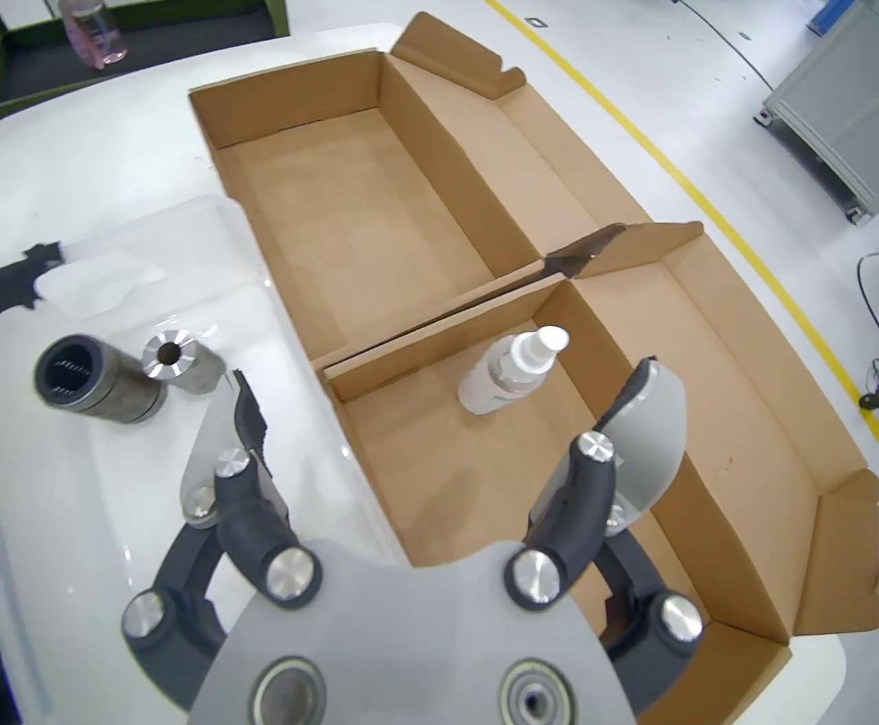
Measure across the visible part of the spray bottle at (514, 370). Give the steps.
True size ≈ 3.9 cm
Opposite edges: (500, 340), (527, 395)
Size in pixels = √((527 − 500)² + (395 − 340)²) = 61 px
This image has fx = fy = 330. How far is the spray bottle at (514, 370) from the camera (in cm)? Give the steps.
Depth = focal length × true size / size in pixels = 330 × 3.9 / 61 = 21.1 cm
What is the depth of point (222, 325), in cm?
29.2
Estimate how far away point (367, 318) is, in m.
0.306
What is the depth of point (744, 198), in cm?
142.1
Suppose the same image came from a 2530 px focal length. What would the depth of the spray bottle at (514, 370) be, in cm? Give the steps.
Depth = focal length × true size / size in pixels = 2530 × 3.9 / 61 = 161.8 cm
